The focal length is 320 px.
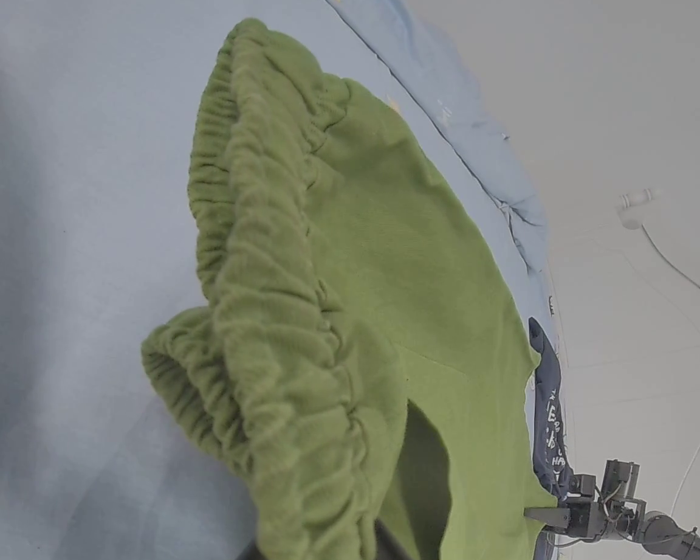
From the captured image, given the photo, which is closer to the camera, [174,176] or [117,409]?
[117,409]

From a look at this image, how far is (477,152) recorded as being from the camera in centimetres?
57.8

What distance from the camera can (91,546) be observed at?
0.167ft

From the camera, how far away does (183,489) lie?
0.080 metres

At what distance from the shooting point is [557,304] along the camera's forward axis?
107.2 cm

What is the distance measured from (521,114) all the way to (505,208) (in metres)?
1.015

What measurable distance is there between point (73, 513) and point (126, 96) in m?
0.162

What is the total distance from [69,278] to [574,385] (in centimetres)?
119.5

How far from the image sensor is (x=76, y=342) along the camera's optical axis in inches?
2.89

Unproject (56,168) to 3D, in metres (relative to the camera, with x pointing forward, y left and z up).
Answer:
(0.083, 0.101, 0.046)

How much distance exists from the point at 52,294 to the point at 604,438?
1.176 metres

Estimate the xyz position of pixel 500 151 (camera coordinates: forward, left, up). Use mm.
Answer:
(639, -319, 283)

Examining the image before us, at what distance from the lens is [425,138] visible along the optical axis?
0.430 m

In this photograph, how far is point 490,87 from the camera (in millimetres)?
1341

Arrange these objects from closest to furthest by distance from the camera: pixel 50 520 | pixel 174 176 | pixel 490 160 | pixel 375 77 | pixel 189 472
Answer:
pixel 50 520
pixel 189 472
pixel 174 176
pixel 375 77
pixel 490 160

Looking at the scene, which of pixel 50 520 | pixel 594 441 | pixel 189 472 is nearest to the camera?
pixel 50 520

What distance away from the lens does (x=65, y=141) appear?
3.47 inches

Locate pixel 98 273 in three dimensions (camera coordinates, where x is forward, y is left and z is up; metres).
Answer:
(0.086, 0.082, 0.006)

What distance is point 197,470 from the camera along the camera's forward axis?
8.6cm

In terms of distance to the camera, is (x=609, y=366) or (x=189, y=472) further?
(x=609, y=366)

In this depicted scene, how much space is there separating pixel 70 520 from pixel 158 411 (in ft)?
0.148

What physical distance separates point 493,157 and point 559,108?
1189mm

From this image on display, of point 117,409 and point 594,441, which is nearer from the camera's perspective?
point 117,409
